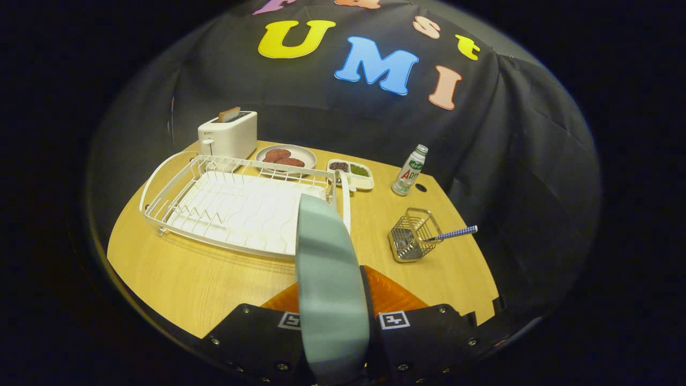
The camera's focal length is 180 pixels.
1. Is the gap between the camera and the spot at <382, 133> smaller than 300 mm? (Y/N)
N
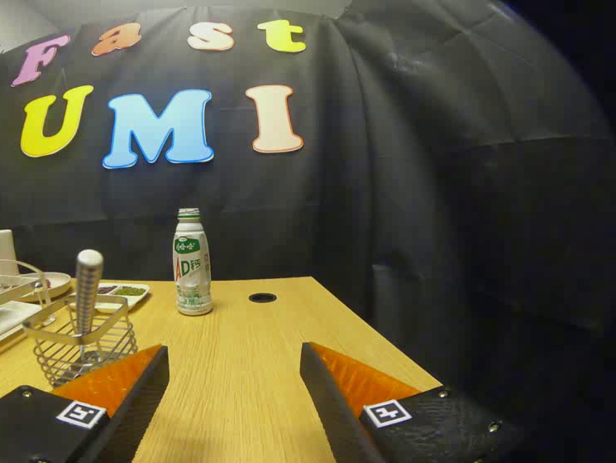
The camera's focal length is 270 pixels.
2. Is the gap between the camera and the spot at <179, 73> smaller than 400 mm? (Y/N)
N
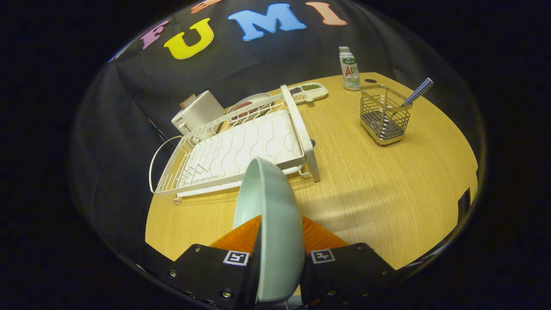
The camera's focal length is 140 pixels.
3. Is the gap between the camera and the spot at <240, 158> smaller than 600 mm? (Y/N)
Y
